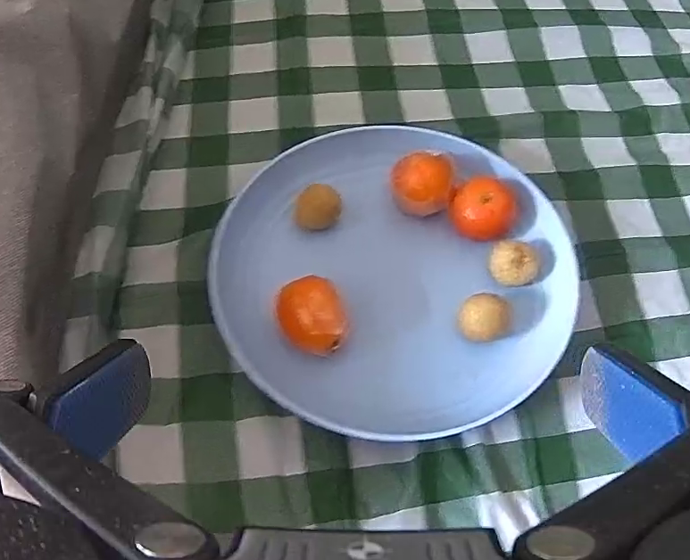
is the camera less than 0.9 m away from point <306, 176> Yes.
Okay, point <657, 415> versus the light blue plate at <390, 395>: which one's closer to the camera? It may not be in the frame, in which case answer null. When point <657, 415> and the light blue plate at <390, 395> are compared by distance to the camera, the closer is point <657, 415>.
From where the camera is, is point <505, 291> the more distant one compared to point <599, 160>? No.
